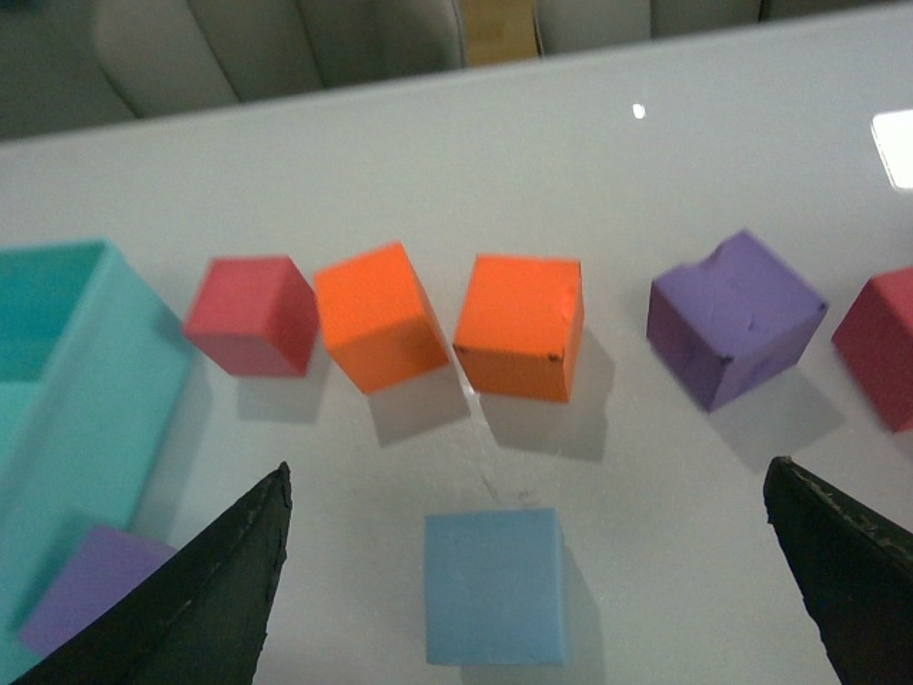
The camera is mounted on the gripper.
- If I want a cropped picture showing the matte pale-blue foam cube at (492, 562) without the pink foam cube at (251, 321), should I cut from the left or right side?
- Left
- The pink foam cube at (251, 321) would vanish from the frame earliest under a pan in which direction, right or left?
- Right
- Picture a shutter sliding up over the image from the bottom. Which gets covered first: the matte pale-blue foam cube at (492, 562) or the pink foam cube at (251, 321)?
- The matte pale-blue foam cube
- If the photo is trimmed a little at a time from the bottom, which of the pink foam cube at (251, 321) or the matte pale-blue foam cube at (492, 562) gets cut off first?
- The matte pale-blue foam cube
